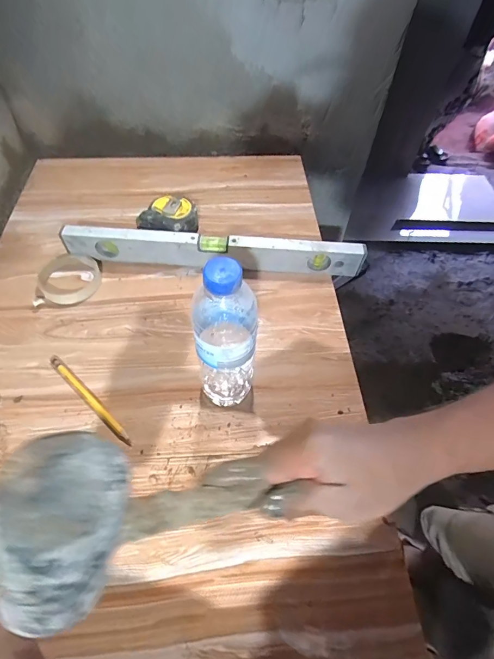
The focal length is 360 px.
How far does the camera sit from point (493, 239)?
216.1 centimetres

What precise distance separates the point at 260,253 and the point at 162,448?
0.311 m

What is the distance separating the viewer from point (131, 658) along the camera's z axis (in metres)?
0.317

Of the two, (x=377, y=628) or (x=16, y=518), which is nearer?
(x=16, y=518)

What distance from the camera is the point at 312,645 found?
324 millimetres

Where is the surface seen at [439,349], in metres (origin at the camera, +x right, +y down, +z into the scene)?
(0.758, 0.080, 1.428)

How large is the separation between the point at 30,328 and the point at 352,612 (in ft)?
1.693

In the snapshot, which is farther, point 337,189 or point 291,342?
point 337,189

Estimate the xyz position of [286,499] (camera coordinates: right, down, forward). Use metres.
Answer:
(0.028, 0.121, 0.257)

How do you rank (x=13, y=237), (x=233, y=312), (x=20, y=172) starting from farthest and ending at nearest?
(x=20, y=172) → (x=13, y=237) → (x=233, y=312)

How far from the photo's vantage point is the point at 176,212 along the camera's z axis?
1.973 feet

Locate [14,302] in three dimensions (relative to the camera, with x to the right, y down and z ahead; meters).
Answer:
(-0.347, -0.040, 0.541)

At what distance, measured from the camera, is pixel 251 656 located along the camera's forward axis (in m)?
0.317

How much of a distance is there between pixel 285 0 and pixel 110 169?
0.431 metres

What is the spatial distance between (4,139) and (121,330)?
0.491 m

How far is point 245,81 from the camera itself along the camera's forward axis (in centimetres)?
68.3

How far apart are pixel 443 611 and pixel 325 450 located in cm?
131.2

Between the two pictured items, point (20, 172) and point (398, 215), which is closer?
point (20, 172)

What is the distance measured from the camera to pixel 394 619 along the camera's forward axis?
0.336 m

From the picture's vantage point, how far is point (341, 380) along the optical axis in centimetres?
47.8

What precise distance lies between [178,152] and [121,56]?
190 millimetres

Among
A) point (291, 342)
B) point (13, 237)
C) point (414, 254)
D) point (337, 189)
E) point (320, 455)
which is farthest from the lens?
point (414, 254)

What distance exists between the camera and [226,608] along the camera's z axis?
33.6 centimetres
